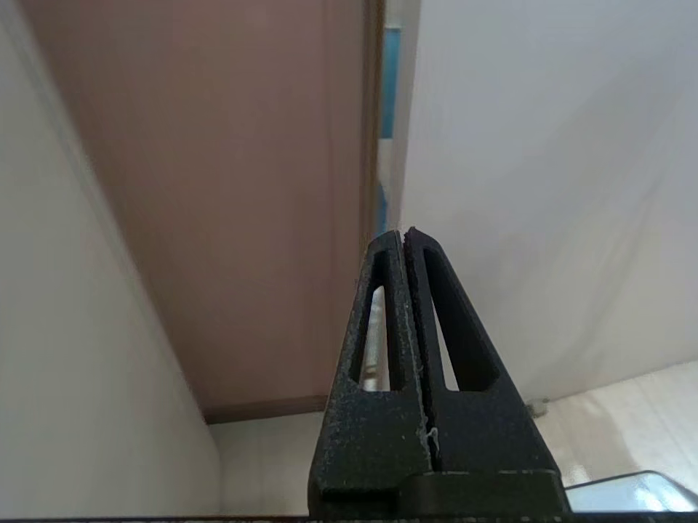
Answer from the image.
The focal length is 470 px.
Query: What distance separates point 607,96 from point 549,258 in inches? Digits only.
Result: 8.6
Query: please estimate depth for point 564,298
Report lengths in inches. Digits only.
Result: 26.6
Query: At what distance from the camera does point 310,304 appear in inches? Digits only.
Result: 29.6
Query: Give me the range from the camera to point 536,174. Report lengths in inches. Digits only.
Result: 19.7
Query: For this photo, is point 565,333 or point 607,96 closer to the camera?
Result: point 607,96
Query: Is the gap between the camera and point 549,258 smaller than 14 inches? (Y/N)
Result: N
Query: So how far away from us is point 212,261 in this picture in inches? Digits only.
Result: 26.3
